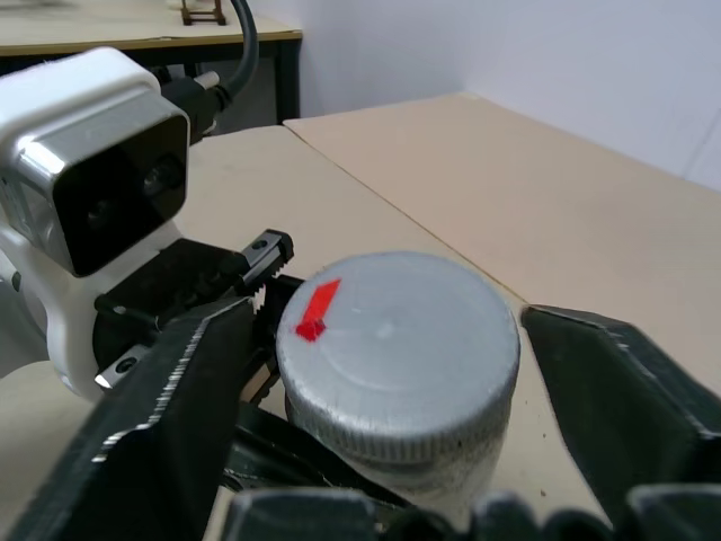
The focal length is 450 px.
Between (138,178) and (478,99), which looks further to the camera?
(478,99)

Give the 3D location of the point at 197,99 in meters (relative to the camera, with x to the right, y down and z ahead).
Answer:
(-0.049, -0.053, 0.139)

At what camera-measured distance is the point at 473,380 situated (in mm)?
84

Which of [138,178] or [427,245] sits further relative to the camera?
[427,245]

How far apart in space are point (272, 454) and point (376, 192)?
16.48 inches

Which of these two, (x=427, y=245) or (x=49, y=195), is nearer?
(x=49, y=195)

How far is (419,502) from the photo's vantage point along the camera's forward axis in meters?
0.090

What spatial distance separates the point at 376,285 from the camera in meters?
0.095

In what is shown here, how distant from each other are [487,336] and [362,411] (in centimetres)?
3.2

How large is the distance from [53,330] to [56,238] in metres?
0.040

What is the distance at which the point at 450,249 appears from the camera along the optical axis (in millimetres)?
408

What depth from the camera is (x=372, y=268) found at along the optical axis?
99 millimetres

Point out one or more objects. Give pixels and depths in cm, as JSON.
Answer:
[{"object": "ribbed grey lid", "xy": [394, 349], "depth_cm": 8.3}]

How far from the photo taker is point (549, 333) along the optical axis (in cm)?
8.8

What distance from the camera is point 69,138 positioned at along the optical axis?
97 millimetres

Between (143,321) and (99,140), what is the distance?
0.052 metres

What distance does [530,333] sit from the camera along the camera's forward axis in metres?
0.095

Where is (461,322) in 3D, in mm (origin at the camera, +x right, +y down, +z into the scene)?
(22, 11, 91)
